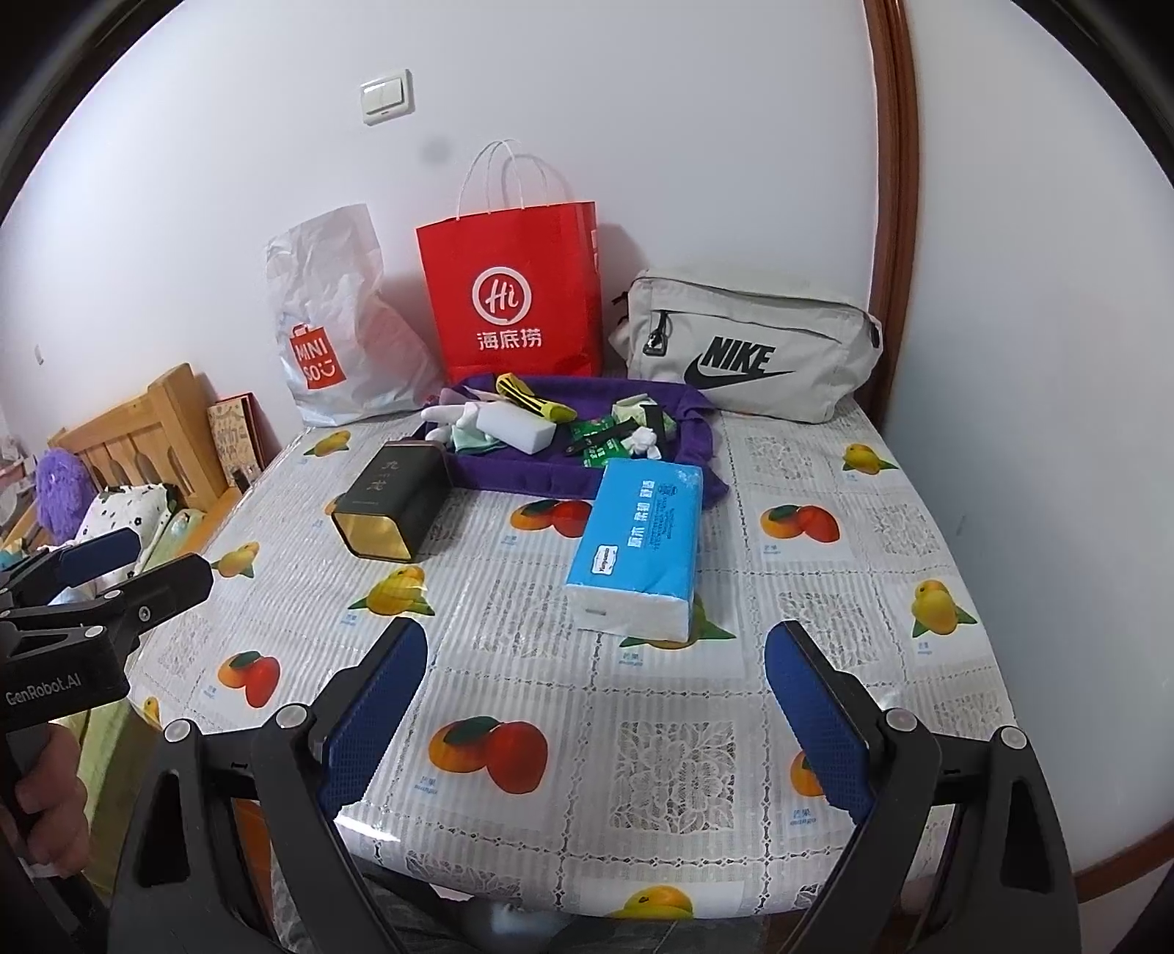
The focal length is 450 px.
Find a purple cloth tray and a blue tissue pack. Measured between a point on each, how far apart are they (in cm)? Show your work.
Purple cloth tray: pixel (552, 475), depth ≈ 45.5 cm
Blue tissue pack: pixel (629, 581), depth ≈ 30.6 cm
Gap in the image plane ≈ 10.5 cm
Depth gap = 45.5 − 30.6 = 14.9 cm
Straight-line distance = √(gap in the image plane² + depth gap²) = √(10.5² + 14.9²) = 18.2 cm
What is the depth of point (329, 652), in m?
0.325
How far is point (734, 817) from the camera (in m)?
0.217
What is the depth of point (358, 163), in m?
0.518
